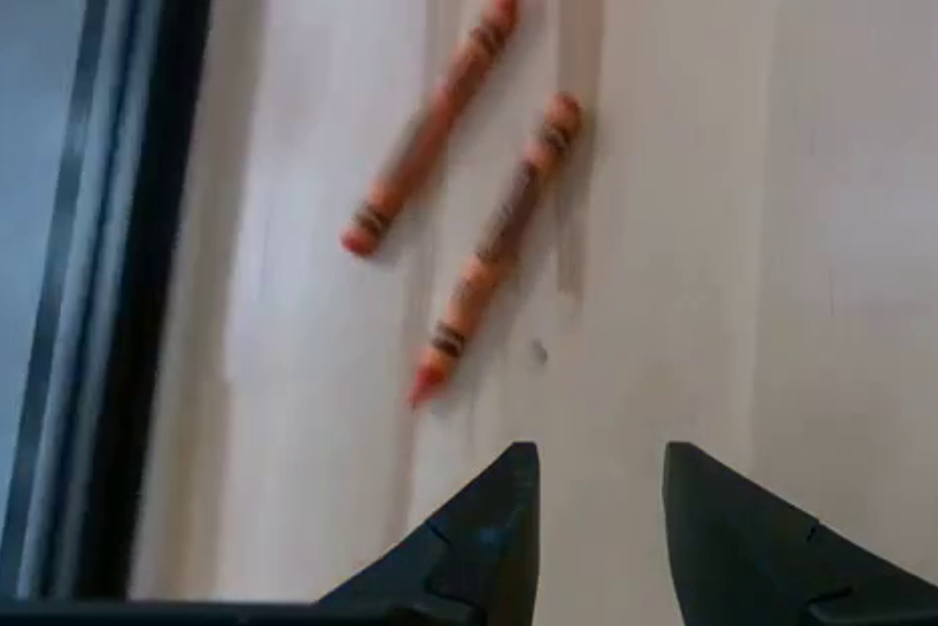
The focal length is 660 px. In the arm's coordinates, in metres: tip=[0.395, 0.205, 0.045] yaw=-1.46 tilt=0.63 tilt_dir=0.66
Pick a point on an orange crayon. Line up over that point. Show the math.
Orange crayon: at (493, 259)
Spot straight below the gripper: (667, 477)
Gap right in the picture ≈ -0.042 m
Gap up in the picture ≈ 0.057 m
Picture right, in the arm's axes = (cos(yaw), sin(yaw)) = (cos(-1.46), sin(-1.46)) = (0.111, -0.994)
Picture up, in the arm's axes = (-sin(yaw), cos(yaw)) = (0.994, 0.111)
Move = gap right × picture right + gap up × picture up = -0.042 × (0.111, -0.994) + 0.057 × (0.994, 0.111) = (0.052, 0.048) m
Goal = tip + move = (0.395, 0.205) + (0.052, 0.048) = (0.447, 0.253) m
Length of the move = √(0.052² + 0.048²) = 0.071 m
Lined up before moving (within 0.02 m)? 0.071 ≥ 0.02, so no
